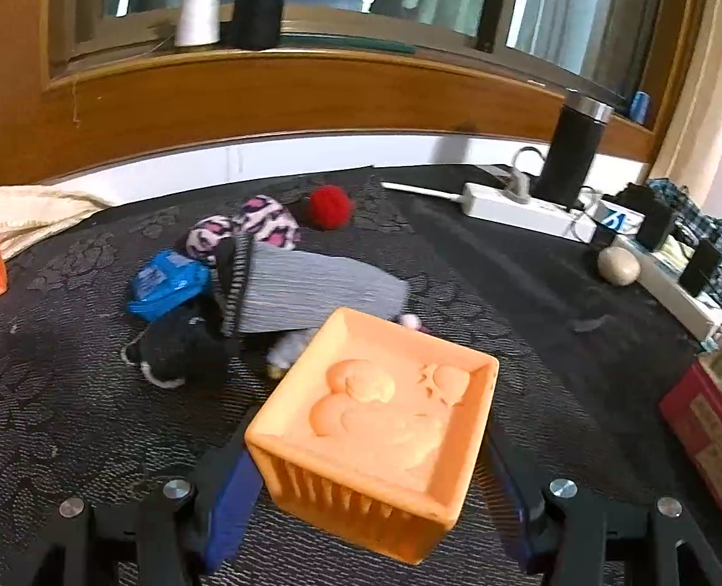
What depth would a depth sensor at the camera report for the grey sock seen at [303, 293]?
19.7 cm
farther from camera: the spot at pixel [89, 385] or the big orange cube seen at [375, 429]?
the spot at pixel [89, 385]
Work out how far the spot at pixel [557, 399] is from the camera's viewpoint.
23.8 cm
